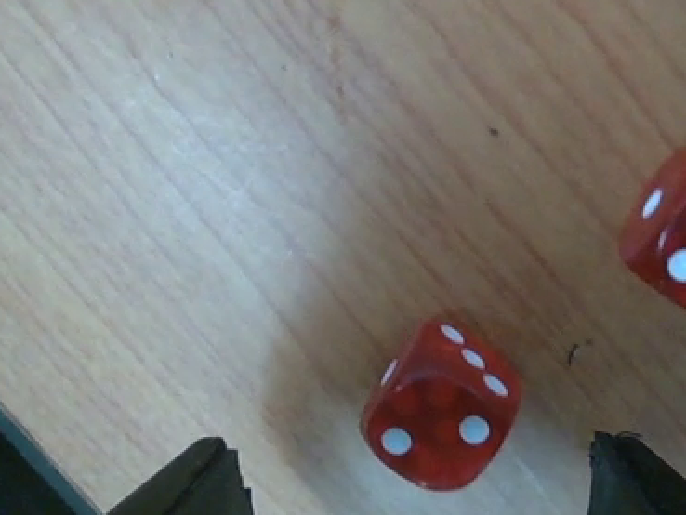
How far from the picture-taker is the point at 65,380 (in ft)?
0.39

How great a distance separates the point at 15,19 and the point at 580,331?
89 millimetres

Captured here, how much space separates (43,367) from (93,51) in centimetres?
5.0

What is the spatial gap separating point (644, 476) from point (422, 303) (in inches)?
1.41

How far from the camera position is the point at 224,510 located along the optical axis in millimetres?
80

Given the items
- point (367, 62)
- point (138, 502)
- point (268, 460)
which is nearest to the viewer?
point (138, 502)

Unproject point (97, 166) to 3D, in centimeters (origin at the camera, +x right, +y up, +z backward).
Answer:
(-3.5, 1.3, -10.6)

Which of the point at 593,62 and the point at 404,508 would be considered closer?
the point at 593,62

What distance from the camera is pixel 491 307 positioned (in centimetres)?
9.9

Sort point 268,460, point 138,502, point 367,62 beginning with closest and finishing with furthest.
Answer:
point 138,502, point 367,62, point 268,460

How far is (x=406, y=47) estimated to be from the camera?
0.301 ft

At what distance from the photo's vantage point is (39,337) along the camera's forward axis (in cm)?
11.6

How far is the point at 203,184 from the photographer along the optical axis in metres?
0.10

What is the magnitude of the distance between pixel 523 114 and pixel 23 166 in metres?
0.07

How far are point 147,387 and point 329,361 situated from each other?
2.9 centimetres

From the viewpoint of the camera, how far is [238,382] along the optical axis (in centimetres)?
11.1

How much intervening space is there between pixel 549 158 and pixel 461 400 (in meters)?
0.03

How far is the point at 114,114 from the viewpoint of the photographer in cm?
10.3

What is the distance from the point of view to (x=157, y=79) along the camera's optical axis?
0.10 metres

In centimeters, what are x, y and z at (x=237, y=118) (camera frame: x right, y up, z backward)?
(-1.4, 1.9, -9.9)

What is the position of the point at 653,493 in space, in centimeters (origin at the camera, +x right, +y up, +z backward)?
(3.3, -2.5, -7.6)

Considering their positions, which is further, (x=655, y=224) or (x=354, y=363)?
(x=354, y=363)
